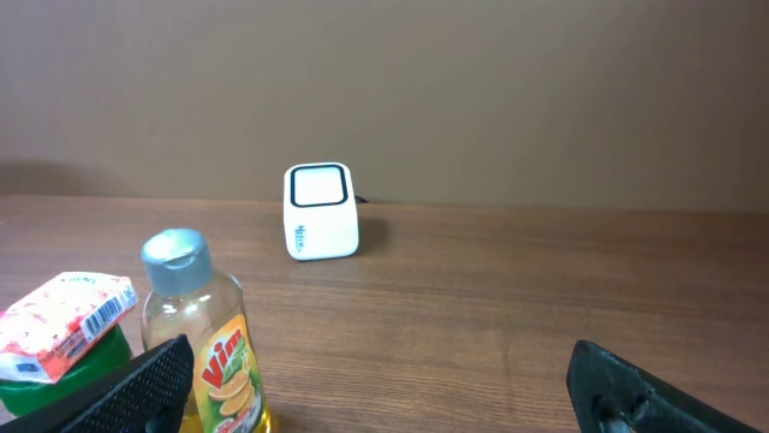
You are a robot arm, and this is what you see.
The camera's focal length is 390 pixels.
The z-distance from the camera to the white rounded-rectangular scanner at (319, 196) is 499 millimetres.
To be in line with the white rounded-rectangular scanner at (319, 196), the fingertips should slide 81 millimetres to the left.
